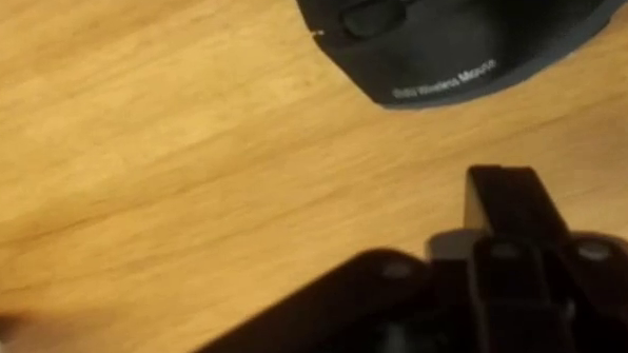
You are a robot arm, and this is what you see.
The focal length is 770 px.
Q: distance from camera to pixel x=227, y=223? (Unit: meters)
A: It's 0.238 meters away.
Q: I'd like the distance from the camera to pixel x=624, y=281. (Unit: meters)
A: 0.117 meters, roughly.
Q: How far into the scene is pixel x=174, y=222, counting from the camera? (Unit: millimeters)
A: That's 239 millimeters.
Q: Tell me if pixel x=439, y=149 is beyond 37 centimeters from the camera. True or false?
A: False.
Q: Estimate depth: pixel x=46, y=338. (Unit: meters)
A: 0.270 meters.
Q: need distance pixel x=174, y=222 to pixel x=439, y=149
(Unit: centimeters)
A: Around 8.4 centimeters, point to point.
